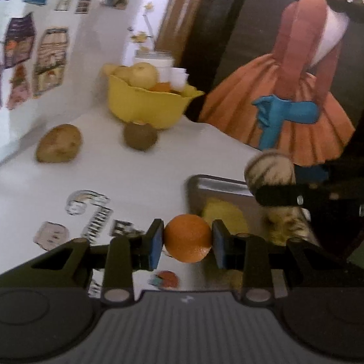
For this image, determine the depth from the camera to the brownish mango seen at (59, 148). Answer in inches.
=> 11.5 inches
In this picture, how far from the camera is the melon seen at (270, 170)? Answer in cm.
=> 19.1 centimetres
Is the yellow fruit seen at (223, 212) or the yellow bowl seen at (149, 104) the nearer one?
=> The yellow fruit
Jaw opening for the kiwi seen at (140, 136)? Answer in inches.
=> 2.4 inches
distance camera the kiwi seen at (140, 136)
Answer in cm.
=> 39.7 centimetres
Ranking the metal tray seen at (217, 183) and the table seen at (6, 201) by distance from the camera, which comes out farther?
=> The metal tray
